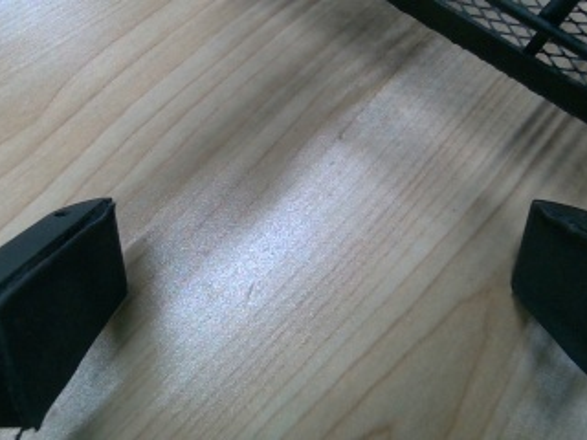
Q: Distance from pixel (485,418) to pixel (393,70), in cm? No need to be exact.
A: 12 cm
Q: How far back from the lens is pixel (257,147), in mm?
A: 139 mm
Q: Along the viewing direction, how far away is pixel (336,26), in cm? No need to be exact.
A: 16 cm
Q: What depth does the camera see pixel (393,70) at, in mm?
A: 151 mm
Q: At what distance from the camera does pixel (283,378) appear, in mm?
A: 112 mm
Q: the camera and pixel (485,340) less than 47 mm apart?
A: no
